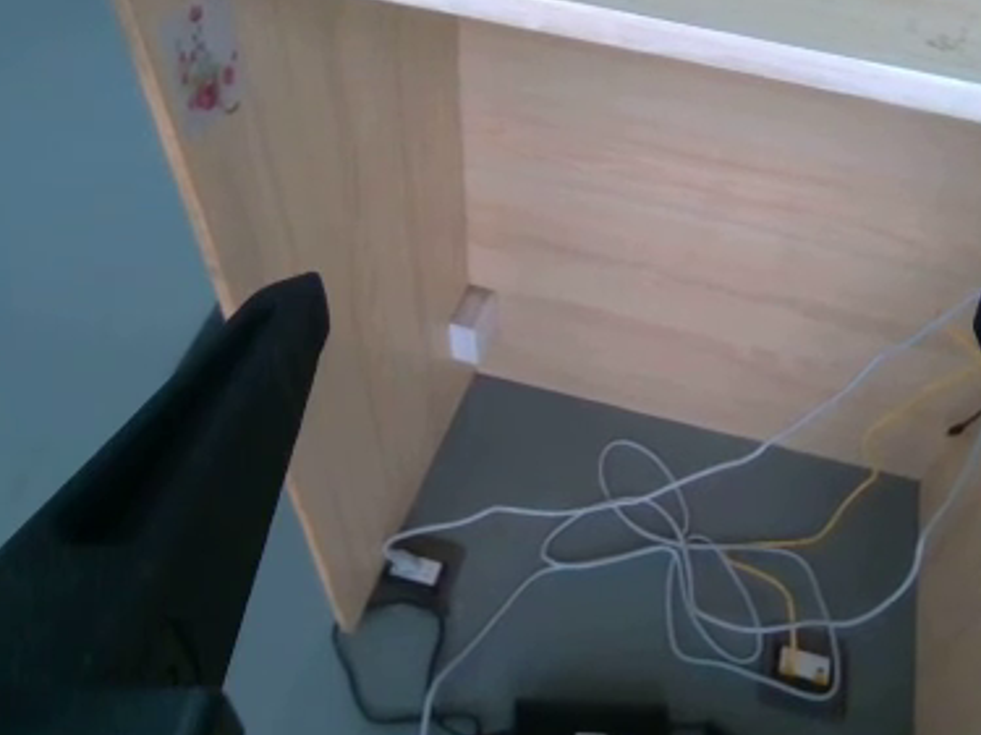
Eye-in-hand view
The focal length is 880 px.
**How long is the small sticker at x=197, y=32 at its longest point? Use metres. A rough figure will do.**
Approx. 0.07 m.

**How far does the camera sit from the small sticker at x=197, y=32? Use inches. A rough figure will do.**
Approx. 21 in.

